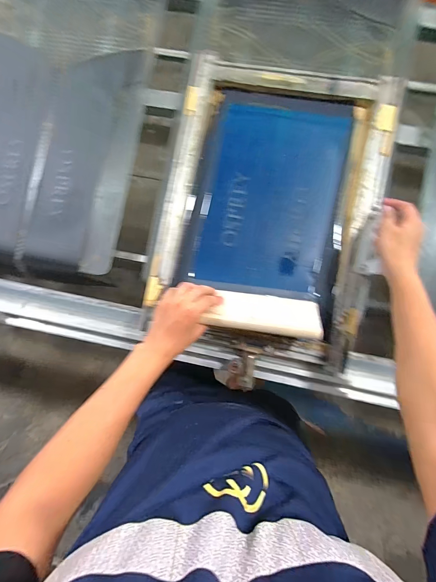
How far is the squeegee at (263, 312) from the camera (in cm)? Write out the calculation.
Edges: (204, 315), (323, 331)
Physical size ≈ 21.2 cm
Size in the image = √((323 − 204)² + (331 − 315)²) = 120 px
Focal length ≈ 310 px
Depth = focal length × physical size / size in the image = 310 × 21.2 / 120 = 54.8 cm
